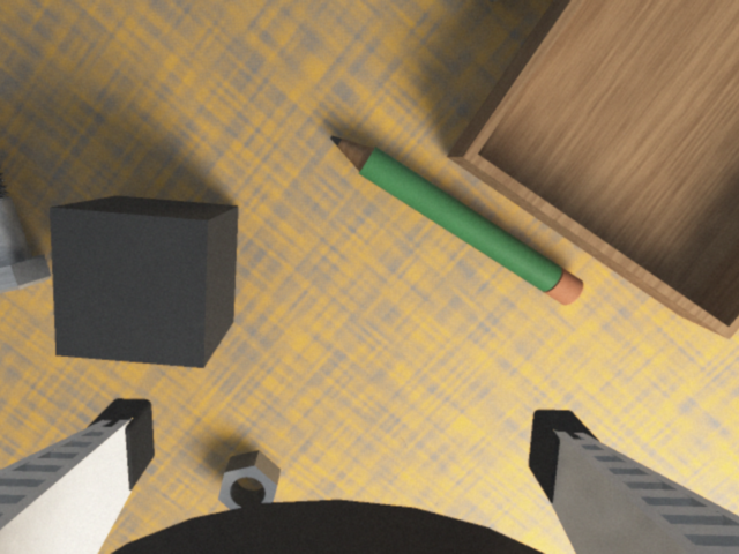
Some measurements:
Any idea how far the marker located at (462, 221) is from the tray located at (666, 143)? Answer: 9.1 centimetres
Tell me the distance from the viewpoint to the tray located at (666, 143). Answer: 22.4 centimetres
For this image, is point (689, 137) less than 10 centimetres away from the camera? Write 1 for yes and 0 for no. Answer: 0
